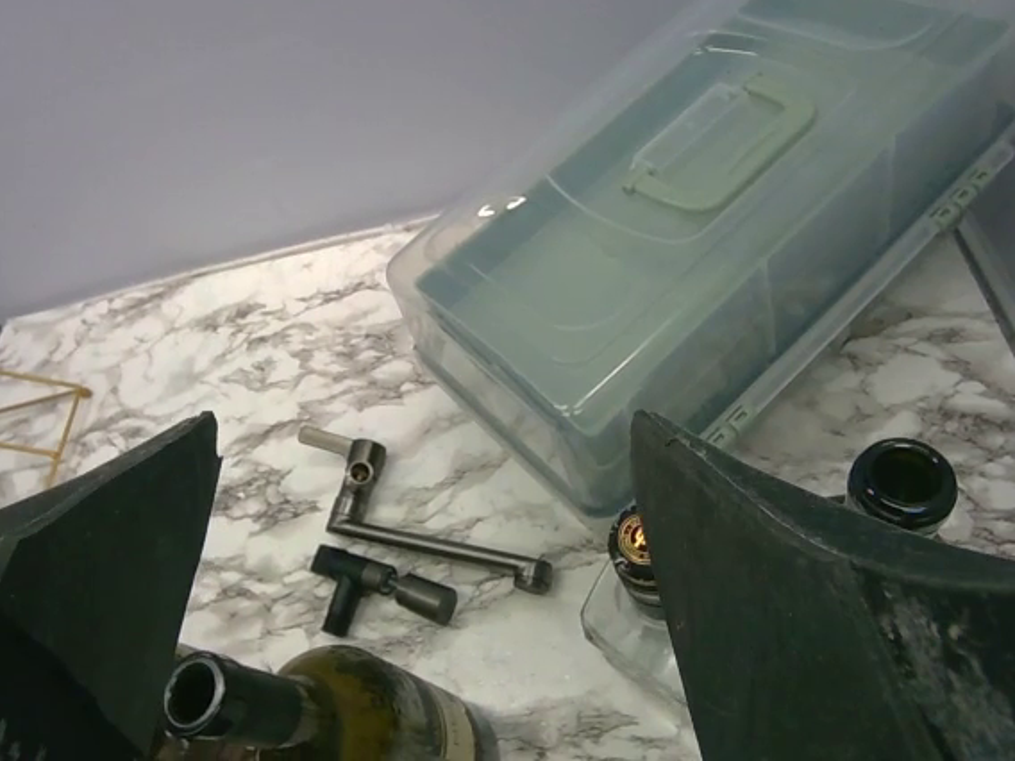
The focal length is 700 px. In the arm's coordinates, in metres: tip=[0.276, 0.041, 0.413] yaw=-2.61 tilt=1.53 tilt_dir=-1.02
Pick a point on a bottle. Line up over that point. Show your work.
Bottle: pixel (338, 706)
Going straight down, the gripper lands at: (647, 722)
Error right in the image: about -0.115 m
Error up in the image: about -0.016 m (measured in the arm's xy plane; from this camera angle, the point appears above the landing spot)
Image right, in the arm's axes = (cos(yaw), sin(yaw)) = (cos(-2.61), sin(-2.61)) = (-0.862, -0.507)
Image up, in the arm's axes = (-sin(yaw), cos(yaw)) = (0.507, -0.862)
Move = error right * image right + error up * image up = -0.115 * (-0.862, -0.507) + (-0.016) * (0.507, -0.862) = (0.091, 0.072) m
New position = tip + move = (0.276, 0.041) + (0.091, 0.072) = (0.367, 0.113) m
Distance to move = sqrt(0.091^2 + 0.072^2) = 0.116 m
Lined up to begin with (within 0.02 m)? 0.116 >= 0.02, so no
